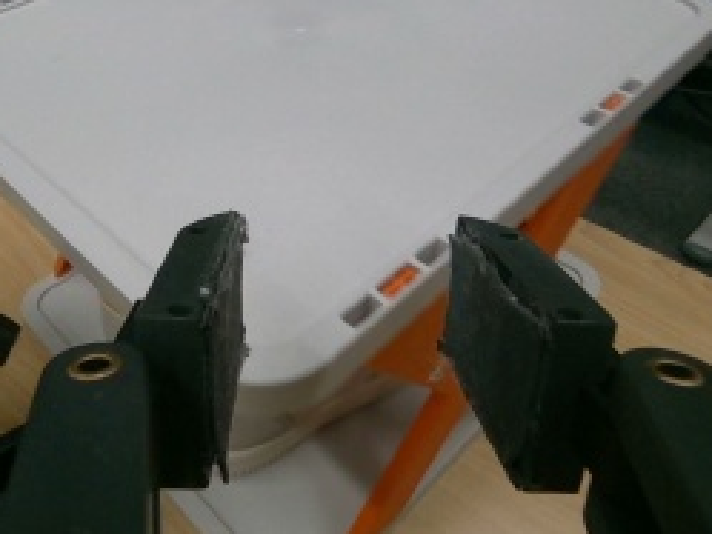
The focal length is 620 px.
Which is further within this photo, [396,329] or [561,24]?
[561,24]

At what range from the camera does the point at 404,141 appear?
0.191m

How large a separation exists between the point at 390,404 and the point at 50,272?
0.752 feet

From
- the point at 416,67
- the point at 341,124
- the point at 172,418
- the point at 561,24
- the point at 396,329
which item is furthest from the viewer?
the point at 561,24

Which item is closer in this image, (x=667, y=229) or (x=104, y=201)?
(x=104, y=201)

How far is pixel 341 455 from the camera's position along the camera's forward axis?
292mm

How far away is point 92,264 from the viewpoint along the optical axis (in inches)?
5.81

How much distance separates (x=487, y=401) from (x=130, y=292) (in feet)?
0.290

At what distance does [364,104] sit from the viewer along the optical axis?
0.675 ft

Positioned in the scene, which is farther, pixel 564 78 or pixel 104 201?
pixel 564 78

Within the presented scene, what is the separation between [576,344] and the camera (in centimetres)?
7.4

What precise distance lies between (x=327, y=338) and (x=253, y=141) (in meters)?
0.081

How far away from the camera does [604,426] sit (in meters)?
0.073

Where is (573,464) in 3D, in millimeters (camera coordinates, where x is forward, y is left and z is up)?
(80, -27, -24)

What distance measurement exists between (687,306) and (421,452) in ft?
0.719

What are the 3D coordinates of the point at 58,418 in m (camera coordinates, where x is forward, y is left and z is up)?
(0.058, 0.029, -0.015)

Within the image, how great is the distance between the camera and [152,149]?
186 mm

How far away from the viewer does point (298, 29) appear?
0.801 ft

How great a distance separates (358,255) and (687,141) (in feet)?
5.483

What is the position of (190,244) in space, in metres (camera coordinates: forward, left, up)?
(0.090, 0.025, 0.003)

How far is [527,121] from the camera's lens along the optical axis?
19.9 cm

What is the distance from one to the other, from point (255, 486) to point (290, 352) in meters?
0.171

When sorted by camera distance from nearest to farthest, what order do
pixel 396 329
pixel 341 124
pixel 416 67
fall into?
pixel 396 329 → pixel 341 124 → pixel 416 67
